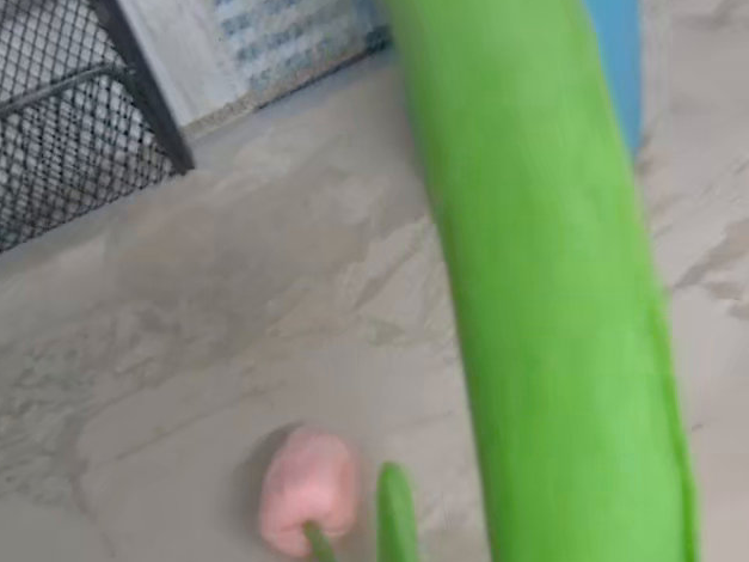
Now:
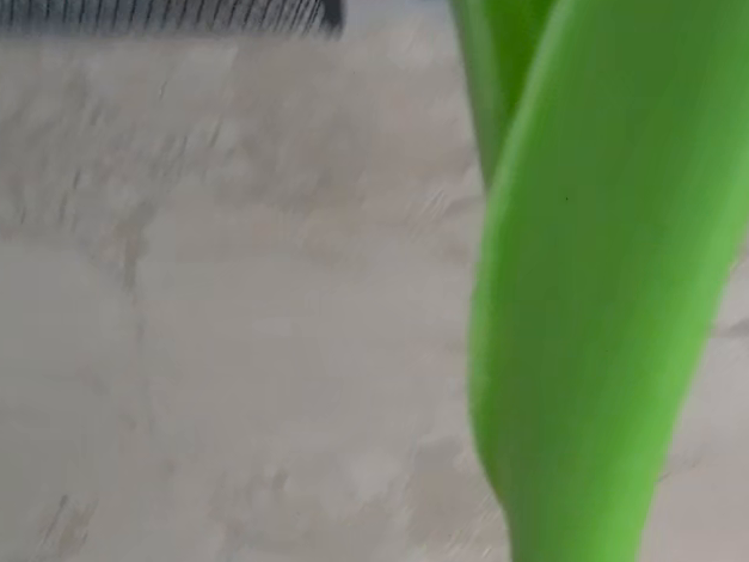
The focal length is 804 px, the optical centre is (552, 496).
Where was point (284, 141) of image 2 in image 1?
[181, 303]
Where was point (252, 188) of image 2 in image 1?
[166, 361]
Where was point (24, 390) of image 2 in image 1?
out of view
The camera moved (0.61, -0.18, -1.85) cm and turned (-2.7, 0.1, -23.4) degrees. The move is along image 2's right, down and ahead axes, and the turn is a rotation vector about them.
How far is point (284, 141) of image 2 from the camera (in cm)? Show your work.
Match in image 1: (181, 303)
Lens distortion: small, but non-square pixels can throw off triangulation
Depth ≈ 36.2 cm
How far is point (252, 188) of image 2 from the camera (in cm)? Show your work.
Match in image 1: (166, 361)
Lens distortion: small, but non-square pixels can throw off triangulation
Depth ≈ 35.1 cm
